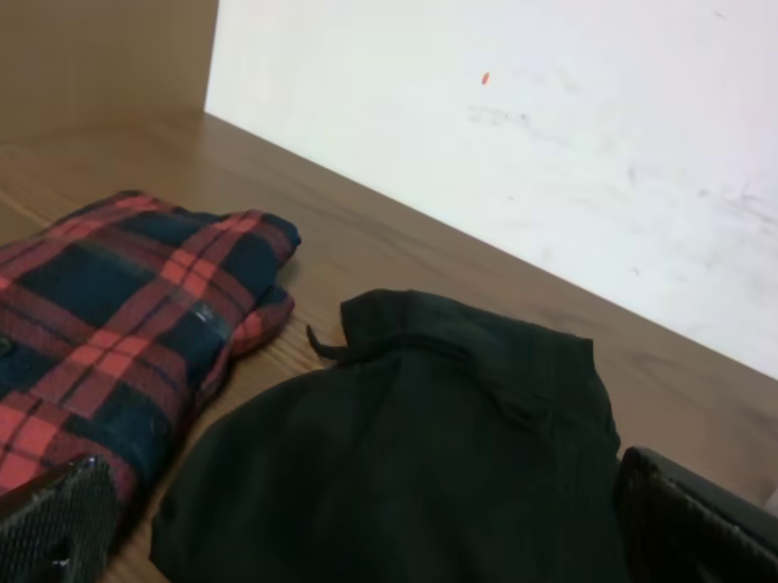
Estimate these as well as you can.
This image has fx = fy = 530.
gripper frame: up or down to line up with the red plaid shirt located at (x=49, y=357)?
down

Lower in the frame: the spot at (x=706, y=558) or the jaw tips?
the spot at (x=706, y=558)

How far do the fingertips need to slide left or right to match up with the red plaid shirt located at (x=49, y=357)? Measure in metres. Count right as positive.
-0.138

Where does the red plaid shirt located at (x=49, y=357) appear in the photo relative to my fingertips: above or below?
above

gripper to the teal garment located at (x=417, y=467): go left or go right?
right

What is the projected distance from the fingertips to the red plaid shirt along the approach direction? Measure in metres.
0.130

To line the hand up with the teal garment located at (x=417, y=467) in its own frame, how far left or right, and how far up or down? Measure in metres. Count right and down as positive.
[0.031, 0.113]

